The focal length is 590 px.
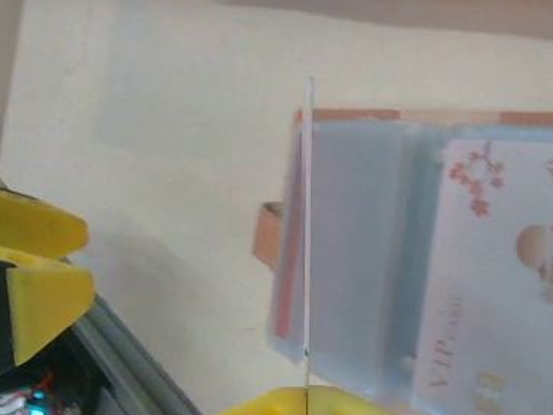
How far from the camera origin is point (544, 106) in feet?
0.566

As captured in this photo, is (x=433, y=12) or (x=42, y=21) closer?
(x=433, y=12)

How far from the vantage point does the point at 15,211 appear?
310mm

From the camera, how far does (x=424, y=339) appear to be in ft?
0.620

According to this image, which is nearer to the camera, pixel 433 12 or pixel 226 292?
pixel 433 12

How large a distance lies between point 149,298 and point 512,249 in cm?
24.7

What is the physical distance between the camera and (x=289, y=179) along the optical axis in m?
0.246

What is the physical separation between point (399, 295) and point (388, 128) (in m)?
0.059

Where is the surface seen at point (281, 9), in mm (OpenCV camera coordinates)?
(3, -94, 277)

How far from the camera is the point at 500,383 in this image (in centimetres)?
16.8

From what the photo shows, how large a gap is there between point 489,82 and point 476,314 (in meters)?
0.075

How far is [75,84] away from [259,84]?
0.262 meters

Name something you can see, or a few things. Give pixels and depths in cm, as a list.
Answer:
- VIP card (526, 298): 16.4 cm

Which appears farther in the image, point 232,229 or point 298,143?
point 232,229

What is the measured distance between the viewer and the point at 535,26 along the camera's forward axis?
17.6 centimetres

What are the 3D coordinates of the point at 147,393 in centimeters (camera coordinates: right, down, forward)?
(-7.8, 11.3, 35.9)

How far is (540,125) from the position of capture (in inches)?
6.68

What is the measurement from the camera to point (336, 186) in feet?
0.732
